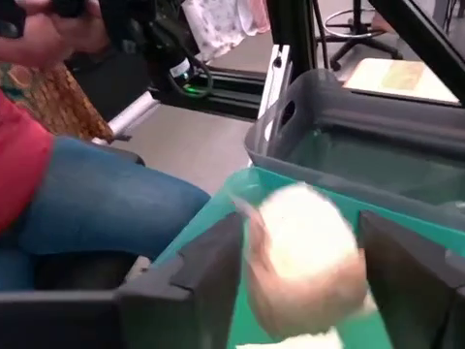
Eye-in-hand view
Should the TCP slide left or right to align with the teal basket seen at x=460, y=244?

Right.

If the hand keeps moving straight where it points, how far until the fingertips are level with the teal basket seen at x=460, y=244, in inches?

2.7 inches.

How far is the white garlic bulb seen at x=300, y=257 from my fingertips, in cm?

1.5 centimetres.

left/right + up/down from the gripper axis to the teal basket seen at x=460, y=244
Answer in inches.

Right 4.3 inches, down 2.0 inches.

